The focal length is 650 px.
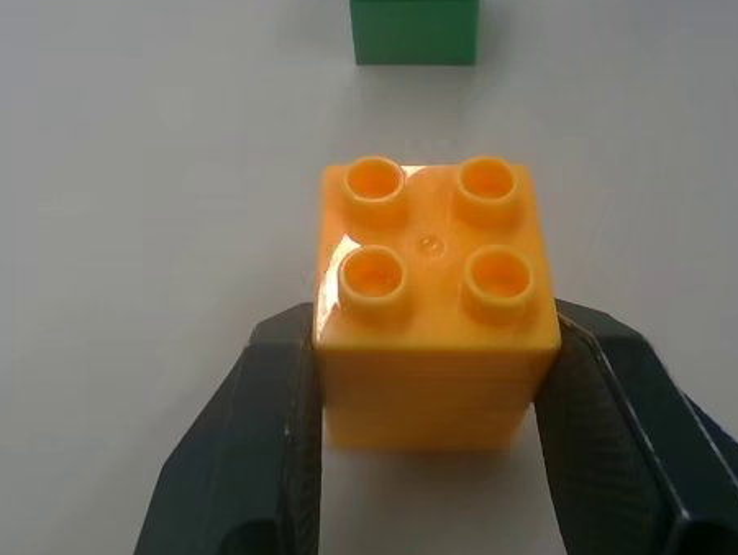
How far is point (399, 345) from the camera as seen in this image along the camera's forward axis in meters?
0.082

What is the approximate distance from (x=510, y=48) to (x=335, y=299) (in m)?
0.110

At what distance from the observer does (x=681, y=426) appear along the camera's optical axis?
2.57 inches

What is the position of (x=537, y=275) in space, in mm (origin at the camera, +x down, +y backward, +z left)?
(0, -88, -22)

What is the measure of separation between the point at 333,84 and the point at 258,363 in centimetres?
10.8

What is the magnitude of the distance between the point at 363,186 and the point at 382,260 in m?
0.016

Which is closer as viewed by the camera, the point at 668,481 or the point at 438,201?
the point at 668,481

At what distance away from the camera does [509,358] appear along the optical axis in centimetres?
8.3

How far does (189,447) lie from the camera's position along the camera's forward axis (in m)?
0.067

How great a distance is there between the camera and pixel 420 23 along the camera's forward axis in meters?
0.160

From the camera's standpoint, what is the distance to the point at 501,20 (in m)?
0.173

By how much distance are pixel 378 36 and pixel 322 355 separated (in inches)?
4.22

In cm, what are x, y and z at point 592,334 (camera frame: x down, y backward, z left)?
(0.7, -7.9, -2.7)

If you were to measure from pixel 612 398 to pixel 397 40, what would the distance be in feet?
0.395

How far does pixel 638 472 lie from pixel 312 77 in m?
0.133

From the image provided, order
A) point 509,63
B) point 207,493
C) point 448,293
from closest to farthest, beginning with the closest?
1. point 207,493
2. point 448,293
3. point 509,63

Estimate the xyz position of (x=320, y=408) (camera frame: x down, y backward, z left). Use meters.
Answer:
(0.018, -0.090, 0.007)

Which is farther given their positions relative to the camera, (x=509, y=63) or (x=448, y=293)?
(x=509, y=63)

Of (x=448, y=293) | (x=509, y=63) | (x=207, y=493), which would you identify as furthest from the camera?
(x=509, y=63)

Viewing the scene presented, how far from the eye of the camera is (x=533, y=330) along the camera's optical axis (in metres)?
0.082

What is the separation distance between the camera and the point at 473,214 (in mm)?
91

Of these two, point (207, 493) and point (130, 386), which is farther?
point (130, 386)

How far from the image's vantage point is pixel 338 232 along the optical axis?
9.3cm
